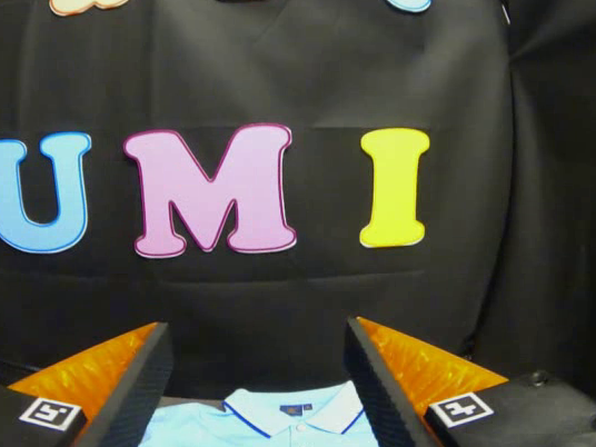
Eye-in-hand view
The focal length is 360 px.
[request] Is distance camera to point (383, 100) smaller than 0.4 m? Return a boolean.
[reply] False
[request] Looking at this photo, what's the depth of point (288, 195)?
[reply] 0.789 m.
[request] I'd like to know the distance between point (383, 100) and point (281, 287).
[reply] 0.542 m.
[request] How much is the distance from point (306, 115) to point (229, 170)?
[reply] 0.218 m.
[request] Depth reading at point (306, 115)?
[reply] 0.761 m.
